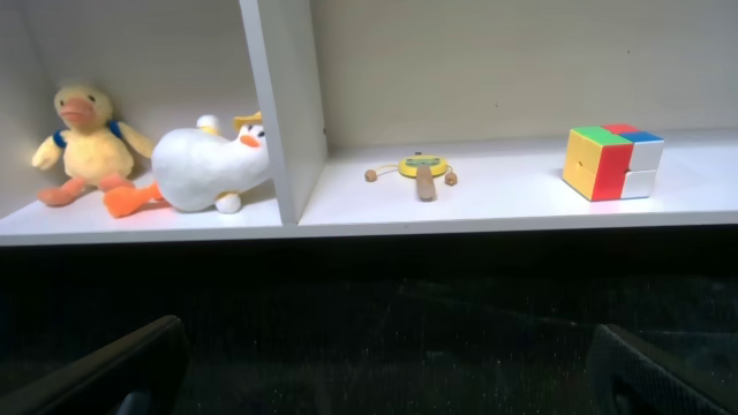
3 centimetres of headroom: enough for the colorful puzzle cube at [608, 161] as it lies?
No.

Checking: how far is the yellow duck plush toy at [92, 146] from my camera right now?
40.8 centimetres.

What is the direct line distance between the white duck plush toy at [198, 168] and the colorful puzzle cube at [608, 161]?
34.1 centimetres.

